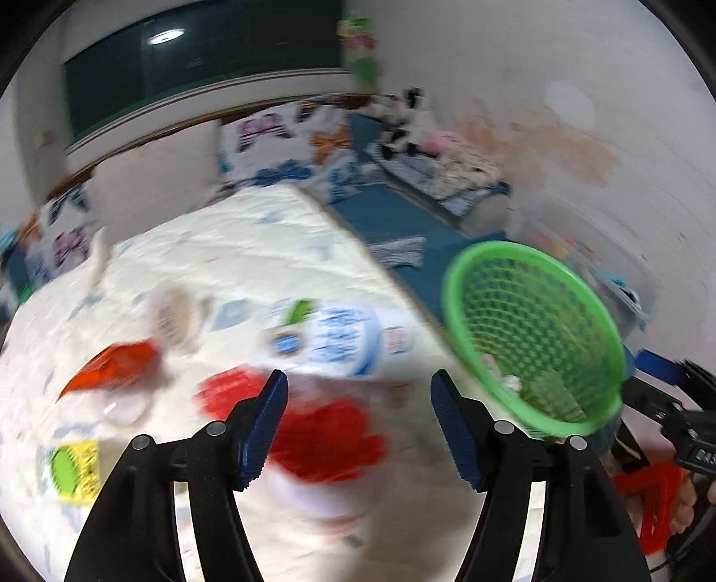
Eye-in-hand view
Question: Between the surface at (419, 204) and the surface at (326, 435), what's closest to the camera? Tell me briefly.
Answer: Closer: the surface at (326, 435)

Question: Between the surface at (552, 134) and the surface at (416, 304), what's closest to the camera? Tell me briefly.
Answer: Closer: the surface at (416, 304)

Question: Between the surface at (546, 267) and the surface at (468, 226), what's closest to the camera? Tell me briefly.
Answer: Closer: the surface at (546, 267)

Question: Can you tell how far the surface at (482, 345) is from the camera? Use millimetres. Answer in a sentence.
Answer: The camera is 465 mm from the surface at (482, 345).

